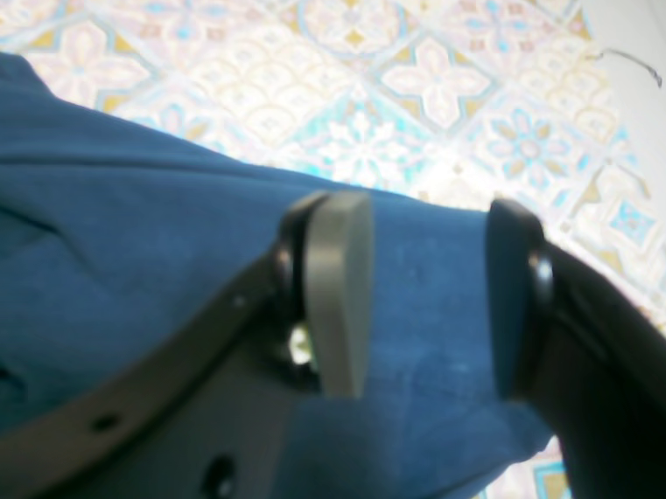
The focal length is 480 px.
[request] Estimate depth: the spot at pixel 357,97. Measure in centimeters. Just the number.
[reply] 35.0
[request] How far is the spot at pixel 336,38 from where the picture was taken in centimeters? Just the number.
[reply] 37.6
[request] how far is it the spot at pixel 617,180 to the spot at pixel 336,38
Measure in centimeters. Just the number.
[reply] 23.9
